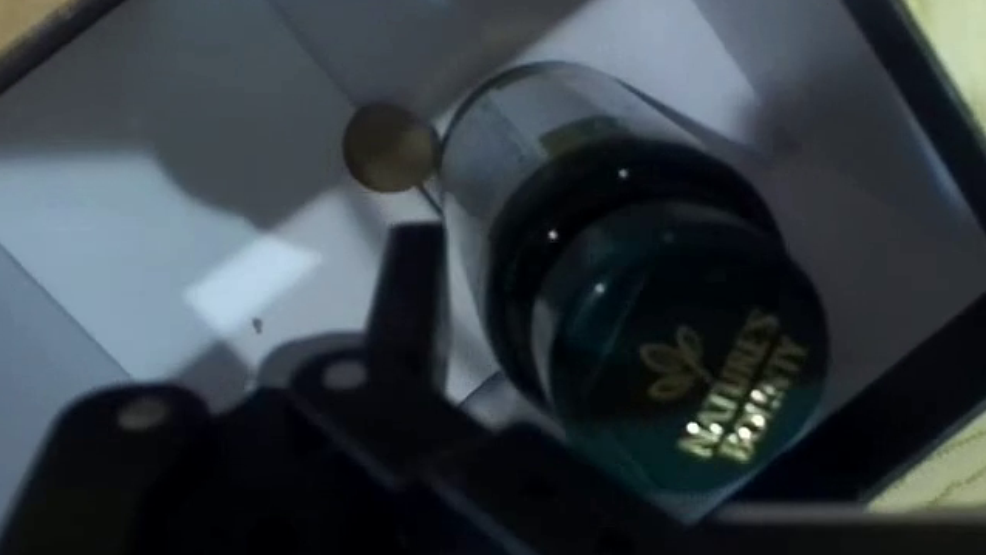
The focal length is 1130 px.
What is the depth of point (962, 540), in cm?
9.6
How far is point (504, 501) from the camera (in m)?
0.09
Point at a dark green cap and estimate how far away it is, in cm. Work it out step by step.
Pixel: (682, 337)
Edge pixels: (590, 227), (765, 461)
Apparent span = sqrt((765 - 590)^2 + (461 - 227)^2) = 292 px
Physical span ≈ 4.1 cm
Distance = focal length * physical span / apparent span = 1130 * 4.1 / 292 = 15.9 cm
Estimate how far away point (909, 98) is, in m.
0.17
